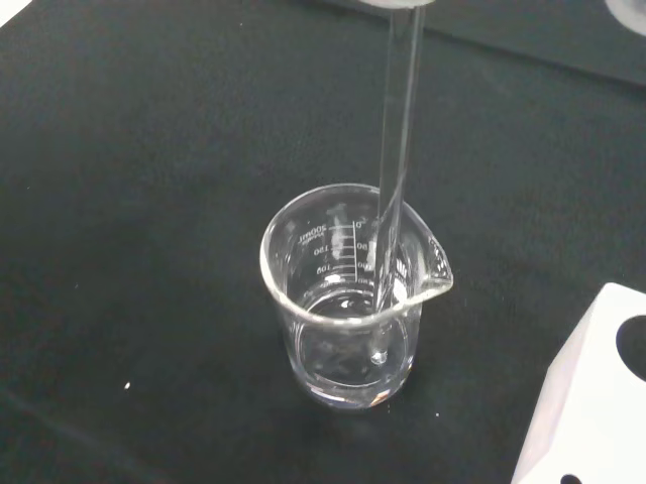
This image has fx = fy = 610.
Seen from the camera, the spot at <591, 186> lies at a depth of 0.37 meters.
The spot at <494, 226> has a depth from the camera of 0.36 meters.
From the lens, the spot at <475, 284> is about 0.34 meters away.
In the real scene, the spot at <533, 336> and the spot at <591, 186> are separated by 0.11 meters, point to point.
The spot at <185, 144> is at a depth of 0.41 meters.
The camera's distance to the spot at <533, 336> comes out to 0.32 meters.
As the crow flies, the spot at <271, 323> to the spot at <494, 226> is 0.14 meters.
